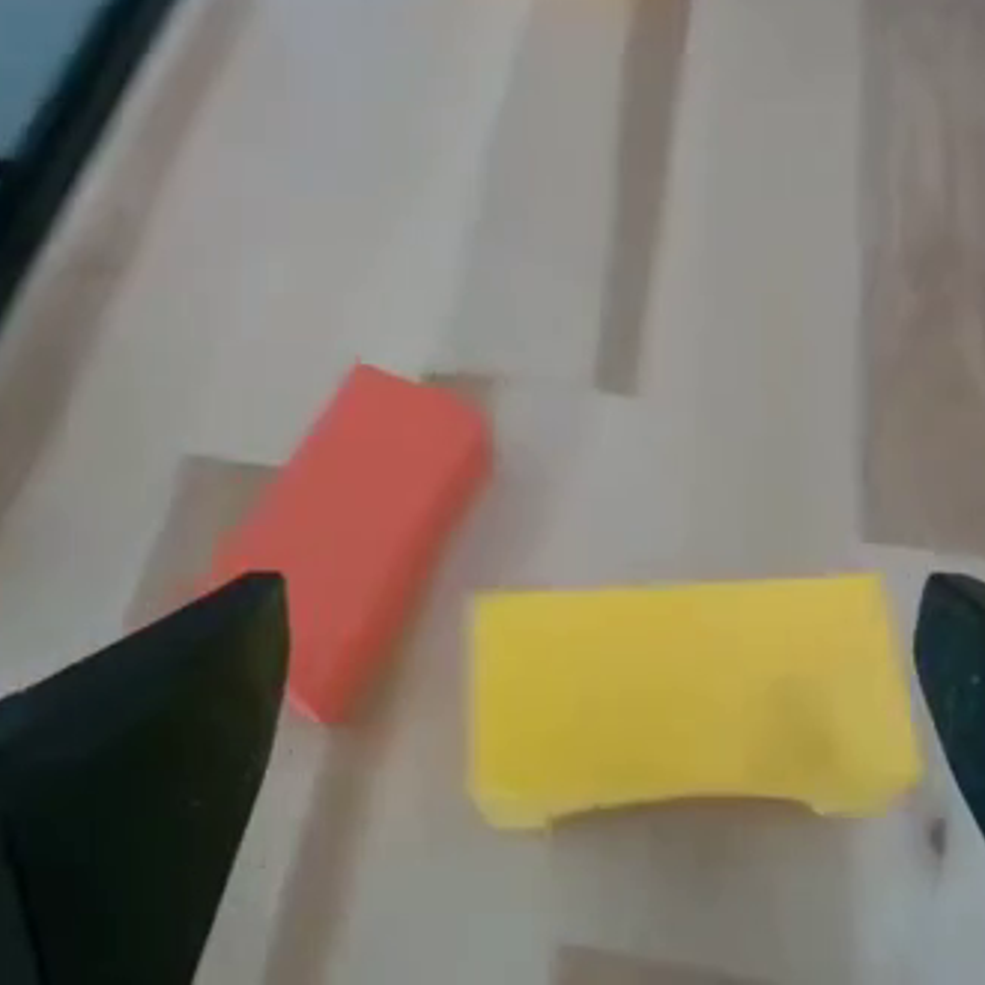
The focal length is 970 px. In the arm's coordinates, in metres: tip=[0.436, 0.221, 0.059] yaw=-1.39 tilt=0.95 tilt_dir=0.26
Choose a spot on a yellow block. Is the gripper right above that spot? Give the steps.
Yellow block: pixel (673, 690)
Going straight down, the gripper lands at: (614, 707)
Offset right in the picture ≈ 0.009 m
Offset up in the picture ≈ 0.002 m
Picture right, in the arm's axes = (cos(yaw), sin(yaw)) = (cos(-1.39), sin(-1.39)) = (0.180, -0.984)
Picture up, in the arm's axes = (-sin(yaw), cos(yaw)) = (0.984, 0.180)
Move = offset right * picture right + offset up * picture up = 0.009 * (0.180, -0.984) + 0.002 * (0.984, 0.180) = (0.004, -0.008) m
Goal = tip + move = (0.436, 0.221) + (0.004, -0.008) = (0.440, 0.213) m
Length of the move = sqrt(0.004^2 + (-0.008)^2) = 0.009 m
Lined up (within 0.02 m)? 0.009 < 0.02, so yes
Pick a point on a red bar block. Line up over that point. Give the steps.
Red bar block: pixel (362, 505)
Going straight down, the gripper lands at: (614, 707)
Offset right in the picture ≈ -0.041 m
Offset up in the picture ≈ 0.041 m
Picture right, in the arm's axes = (cos(yaw), sin(yaw)) = (cos(-1.39), sin(-1.39)) = (0.180, -0.984)
Picture up, in the arm's axes = (-sin(yaw), cos(yaw)) = (0.984, 0.180)
Move = offset right * picture right + offset up * picture up = -0.041 * (0.180, -0.984) + 0.041 * (0.984, 0.180) = (0.033, 0.048) m
Goal = tip + move = (0.436, 0.221) + (0.033, 0.048) = (0.469, 0.269) m
Length of the move = sqrt(0.033^2 + 0.048^2) = 0.058 m
Already lined up (within 0.02 m)? 0.058 >= 0.02, so no
